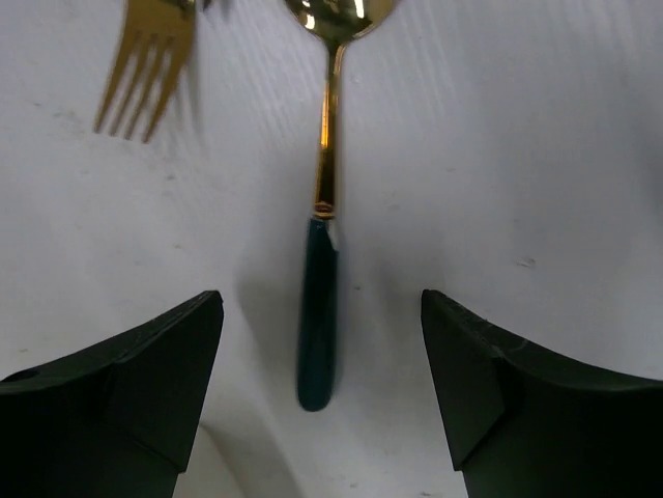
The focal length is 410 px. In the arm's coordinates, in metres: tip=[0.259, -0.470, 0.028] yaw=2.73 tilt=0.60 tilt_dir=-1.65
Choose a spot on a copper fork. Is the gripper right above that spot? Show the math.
Copper fork: at (160, 26)
Where the gripper would land: (319, 297)
Offset right in the image ~ -0.051 m
Offset up in the image ~ 0.091 m
Image right, in the arm's axes = (cos(yaw), sin(yaw)) = (cos(2.73), sin(2.73)) = (-0.916, 0.400)
Image up, in the arm's axes = (-sin(yaw), cos(yaw)) = (-0.400, -0.916)
Move = offset right * image right + offset up * image up = -0.051 * (-0.916, 0.400) + 0.091 * (-0.400, -0.916) = (0.010, -0.104) m
Target = tip + move = (0.259, -0.470) + (0.010, -0.104) = (0.269, -0.574) m
Length of the move = sqrt(0.010**2 + (-0.104)**2) = 0.104 m
Lined up (within 0.02 m)? 0.104 >= 0.02, so no
